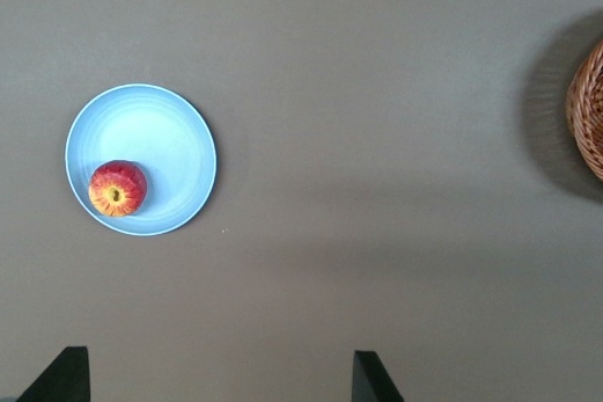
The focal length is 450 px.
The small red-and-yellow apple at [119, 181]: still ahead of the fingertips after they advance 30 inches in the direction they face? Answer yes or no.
no
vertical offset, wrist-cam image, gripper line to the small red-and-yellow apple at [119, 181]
up: 2.3 inches
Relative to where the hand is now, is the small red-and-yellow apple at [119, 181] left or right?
left
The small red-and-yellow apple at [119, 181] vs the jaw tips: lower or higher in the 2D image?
higher
